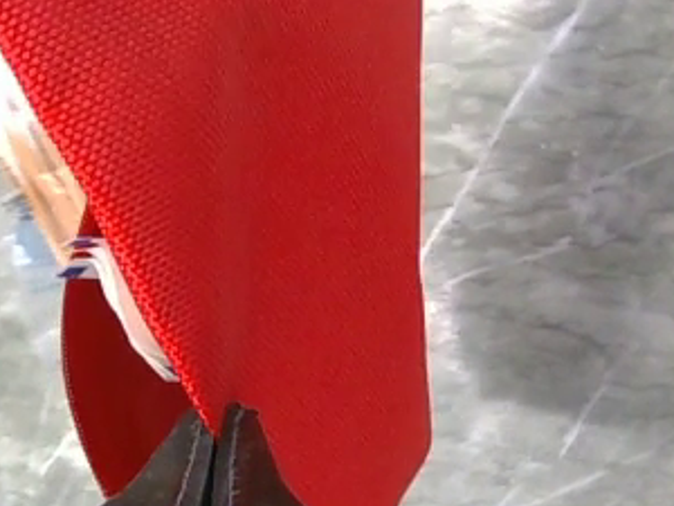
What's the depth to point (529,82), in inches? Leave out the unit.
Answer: 11.7
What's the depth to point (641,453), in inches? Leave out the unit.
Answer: 11.8
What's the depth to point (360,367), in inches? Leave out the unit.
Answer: 7.1
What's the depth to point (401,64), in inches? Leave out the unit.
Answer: 7.0
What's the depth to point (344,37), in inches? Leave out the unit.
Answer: 6.2
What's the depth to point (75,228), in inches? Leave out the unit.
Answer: 14.5
